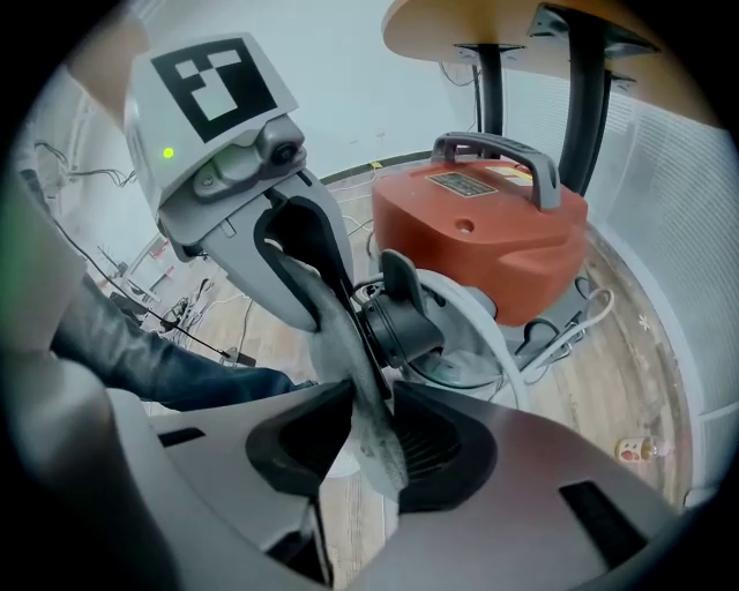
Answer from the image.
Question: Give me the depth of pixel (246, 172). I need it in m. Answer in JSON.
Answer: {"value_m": 0.071}

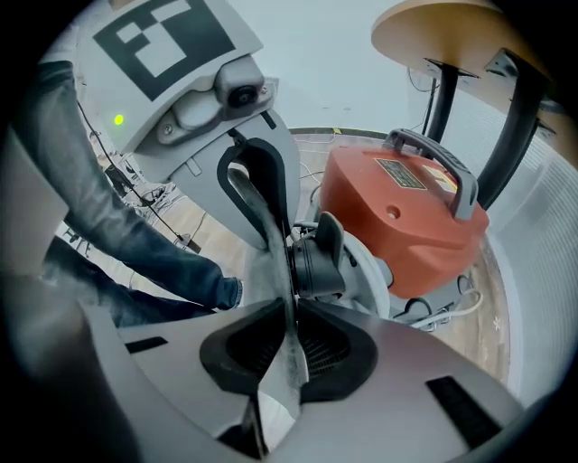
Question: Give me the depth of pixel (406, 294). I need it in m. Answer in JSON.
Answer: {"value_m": 0.106}

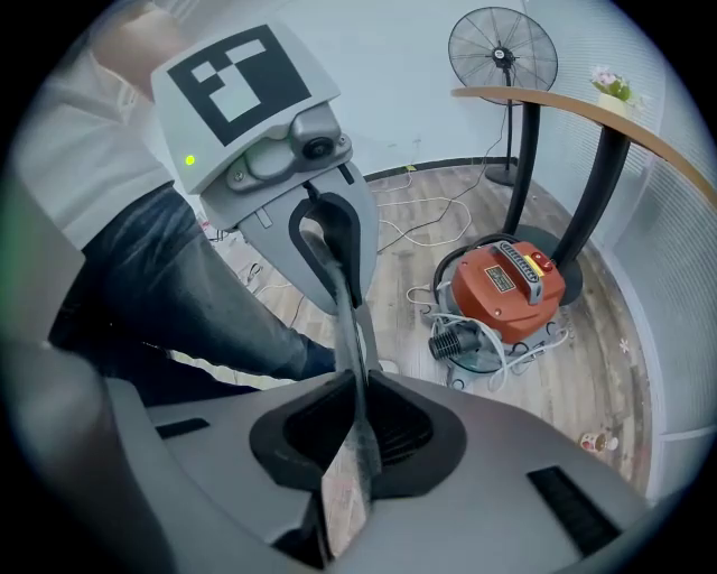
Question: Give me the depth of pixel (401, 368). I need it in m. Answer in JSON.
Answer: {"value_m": 0.644}

